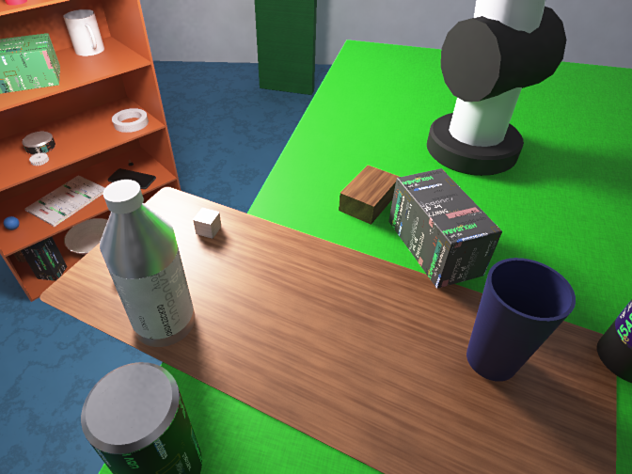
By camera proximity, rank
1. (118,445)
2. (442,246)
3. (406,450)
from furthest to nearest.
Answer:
(442,246), (406,450), (118,445)

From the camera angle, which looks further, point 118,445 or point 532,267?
point 532,267

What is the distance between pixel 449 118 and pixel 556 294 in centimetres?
43.0

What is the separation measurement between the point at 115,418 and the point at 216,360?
0.567 ft

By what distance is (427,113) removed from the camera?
85.4 cm

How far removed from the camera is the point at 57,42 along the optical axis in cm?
135.1

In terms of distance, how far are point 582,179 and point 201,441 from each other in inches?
25.50

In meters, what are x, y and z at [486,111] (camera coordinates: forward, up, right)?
(0.673, 0.179, 0.242)

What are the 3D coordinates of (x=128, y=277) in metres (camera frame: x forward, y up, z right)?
(0.400, -0.037, -0.168)

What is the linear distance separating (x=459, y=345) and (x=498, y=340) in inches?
3.11

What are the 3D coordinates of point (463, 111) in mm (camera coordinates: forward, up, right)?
(695, 185, 216)

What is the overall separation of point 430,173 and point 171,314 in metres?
0.35

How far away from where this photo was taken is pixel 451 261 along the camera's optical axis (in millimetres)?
521

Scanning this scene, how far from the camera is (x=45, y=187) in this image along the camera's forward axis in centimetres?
153.8

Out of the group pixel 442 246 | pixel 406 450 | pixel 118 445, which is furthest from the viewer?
pixel 442 246

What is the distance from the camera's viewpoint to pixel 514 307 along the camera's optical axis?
18.11 inches

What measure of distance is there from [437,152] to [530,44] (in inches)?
7.39

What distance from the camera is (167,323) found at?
1.494ft

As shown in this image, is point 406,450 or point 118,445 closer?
point 118,445

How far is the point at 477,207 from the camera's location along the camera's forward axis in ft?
1.78

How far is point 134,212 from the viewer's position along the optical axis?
380 millimetres

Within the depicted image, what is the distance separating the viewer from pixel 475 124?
2.267 ft
